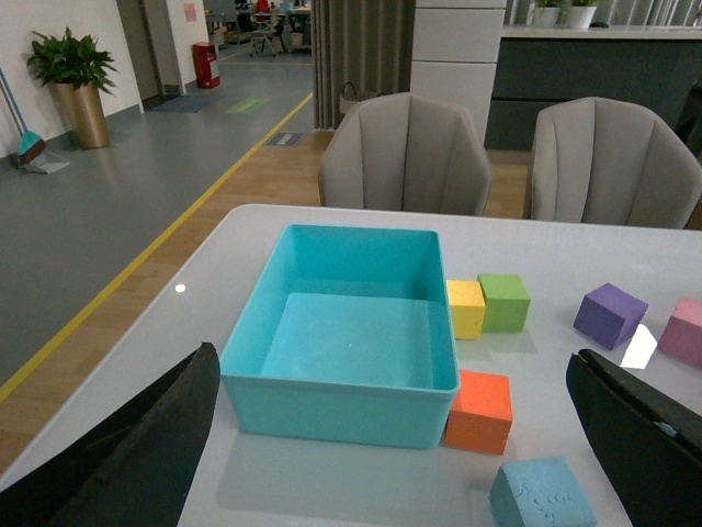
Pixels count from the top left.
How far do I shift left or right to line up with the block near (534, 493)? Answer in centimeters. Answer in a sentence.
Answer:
I'd say 14.5 cm to the right.
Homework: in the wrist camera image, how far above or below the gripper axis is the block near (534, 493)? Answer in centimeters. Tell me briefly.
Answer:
Target offset 27.4 cm down.
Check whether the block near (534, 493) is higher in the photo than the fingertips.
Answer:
No.
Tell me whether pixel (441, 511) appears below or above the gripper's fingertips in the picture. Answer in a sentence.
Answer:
In the picture, pixel (441, 511) is below the gripper's fingertips.
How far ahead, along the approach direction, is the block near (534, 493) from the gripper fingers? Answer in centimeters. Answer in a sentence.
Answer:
I'd say 14.3 cm.
